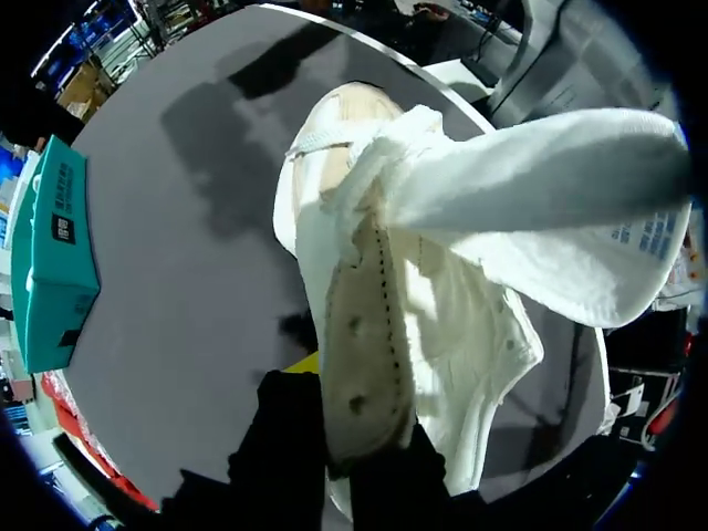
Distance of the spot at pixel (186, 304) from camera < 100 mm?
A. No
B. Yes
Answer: A. No
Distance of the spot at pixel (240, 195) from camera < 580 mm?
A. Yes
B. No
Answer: A. Yes
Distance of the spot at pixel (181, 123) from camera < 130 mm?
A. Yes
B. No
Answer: B. No
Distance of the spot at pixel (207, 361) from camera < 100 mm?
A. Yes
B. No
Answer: B. No
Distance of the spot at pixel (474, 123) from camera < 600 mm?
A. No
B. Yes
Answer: B. Yes
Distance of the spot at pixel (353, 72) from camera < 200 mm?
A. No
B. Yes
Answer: A. No
